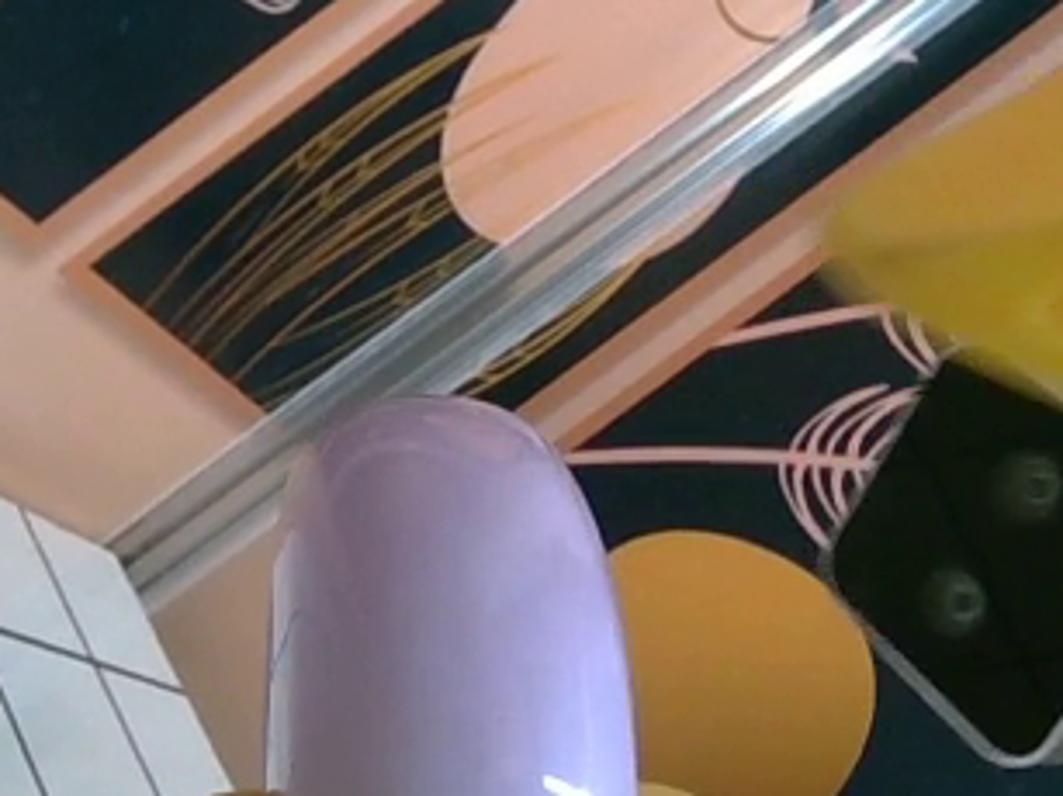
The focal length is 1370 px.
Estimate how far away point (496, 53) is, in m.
0.691
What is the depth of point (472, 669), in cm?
7.3
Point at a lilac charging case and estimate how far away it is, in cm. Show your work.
Location: (441, 673)
Edges: (268, 787), (638, 787)
Apparent size = 638 - 268 = 370 px
Real size: about 2.0 cm
Distance from the camera = focal length * real size / apparent size = 1370 * 2.0 / 370 = 7.4 cm
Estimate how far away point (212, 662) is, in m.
0.824
